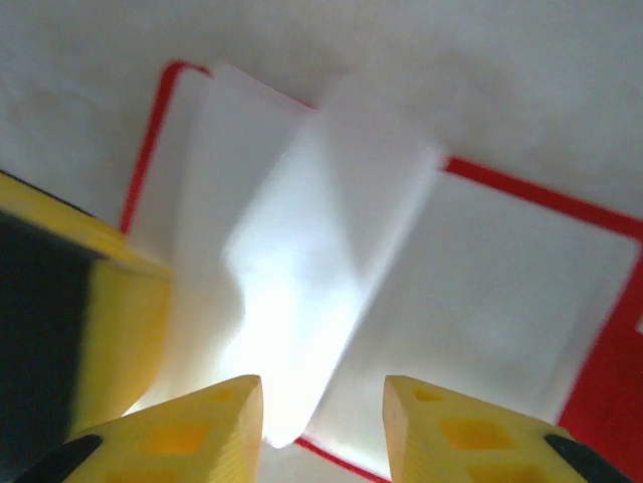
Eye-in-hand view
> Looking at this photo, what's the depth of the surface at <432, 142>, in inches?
4.8 inches
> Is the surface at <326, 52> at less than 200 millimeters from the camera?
Yes
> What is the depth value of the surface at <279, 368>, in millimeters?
126 millimeters
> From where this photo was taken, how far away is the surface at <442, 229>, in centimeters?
12.0 centimeters
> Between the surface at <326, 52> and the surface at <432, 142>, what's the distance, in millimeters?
44 millimeters
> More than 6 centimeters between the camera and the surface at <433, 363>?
Yes
